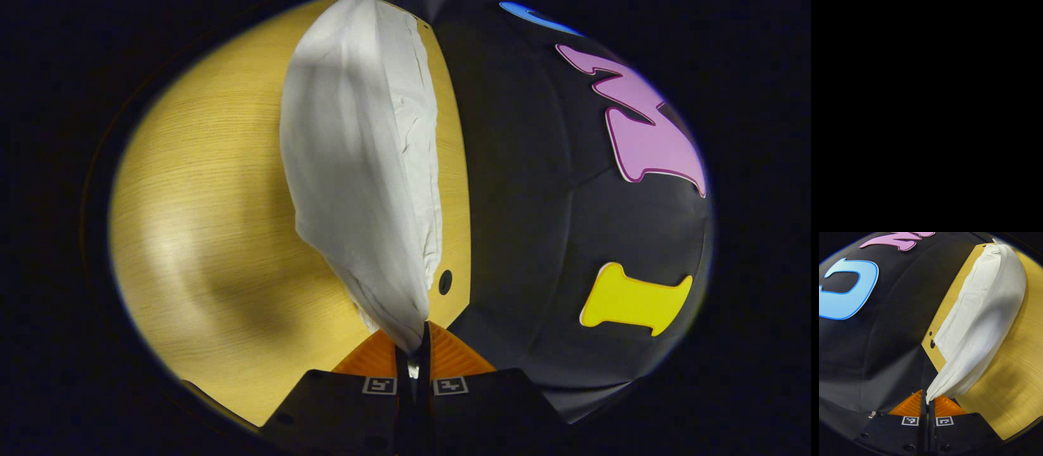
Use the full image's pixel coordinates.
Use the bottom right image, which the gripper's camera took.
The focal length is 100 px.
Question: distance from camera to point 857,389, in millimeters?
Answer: ~345 millimeters

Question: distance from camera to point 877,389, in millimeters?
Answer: ~396 millimeters

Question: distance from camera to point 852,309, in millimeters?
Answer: ~249 millimeters

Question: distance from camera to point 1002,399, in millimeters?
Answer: ~140 millimeters

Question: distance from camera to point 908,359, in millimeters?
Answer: ~513 millimeters

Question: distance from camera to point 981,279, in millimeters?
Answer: ~268 millimeters

